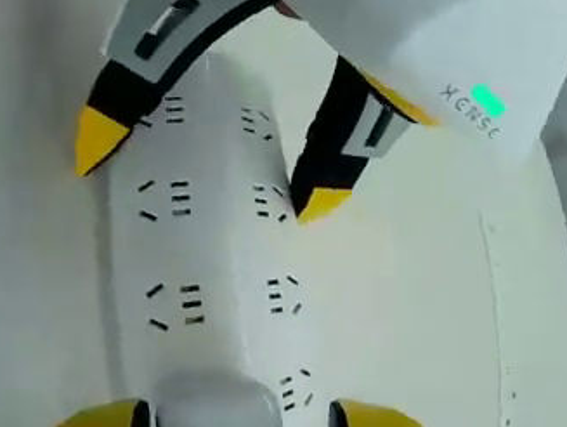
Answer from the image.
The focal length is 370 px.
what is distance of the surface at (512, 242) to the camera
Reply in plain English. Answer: The camera depth at the surface at (512, 242) is 420 mm.
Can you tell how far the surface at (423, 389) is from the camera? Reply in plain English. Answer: The surface at (423, 389) lies at roughly 242 mm from the camera.
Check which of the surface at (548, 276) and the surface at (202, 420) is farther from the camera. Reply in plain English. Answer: Given the surface at (548, 276) and the surface at (202, 420), the farther one from the lens is the surface at (548, 276).
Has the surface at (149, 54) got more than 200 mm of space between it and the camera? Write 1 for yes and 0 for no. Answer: 0
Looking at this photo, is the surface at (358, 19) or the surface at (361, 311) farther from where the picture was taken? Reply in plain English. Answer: Measured from the camera, the farther of the surface at (358, 19) and the surface at (361, 311) is the surface at (361, 311).
